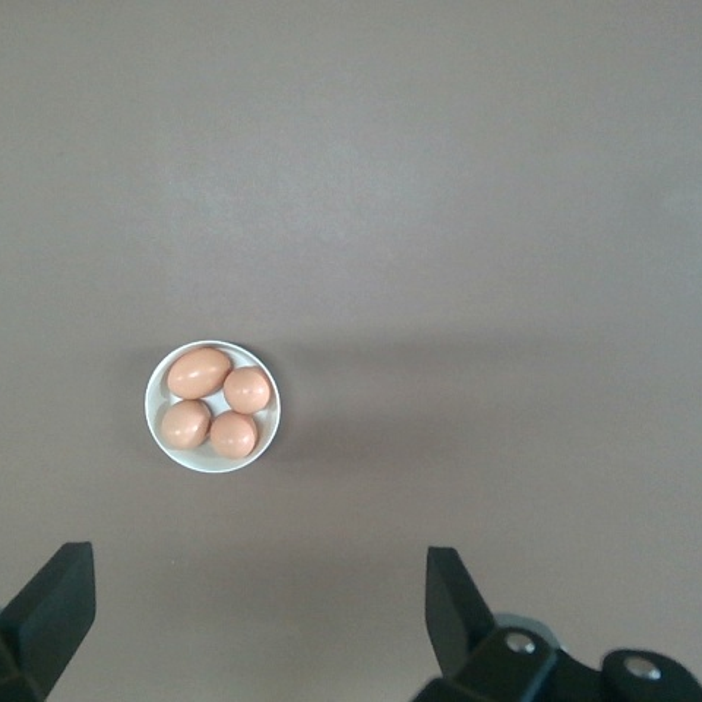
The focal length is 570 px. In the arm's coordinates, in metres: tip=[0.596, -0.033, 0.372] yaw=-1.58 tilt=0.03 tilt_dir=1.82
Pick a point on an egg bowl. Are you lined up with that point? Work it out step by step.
Egg bowl: at (201, 459)
Where the gripper would land: (300, 367)
Offset right in the image ~ -0.091 m
Offset up in the image ~ -0.078 m
Image right, in the arm's axes = (cos(yaw), sin(yaw)) = (cos(-1.58), sin(-1.58)) = (-0.009, -1.000)
Image up, in the arm's axes = (-sin(yaw), cos(yaw)) = (1.000, -0.009)
Move = offset right * image right + offset up * image up = -0.091 * (-0.009, -1.000) + (-0.078) * (1.000, -0.009) = (-0.077, 0.092) m
New position = tip + move = (0.596, -0.033) + (-0.077, 0.092) = (0.519, 0.059) m
Length of the move = sqrt((-0.077)**2 + 0.092**2) = 0.120 m
Lined up (within 0.02 m)? 0.120 >= 0.02, so no
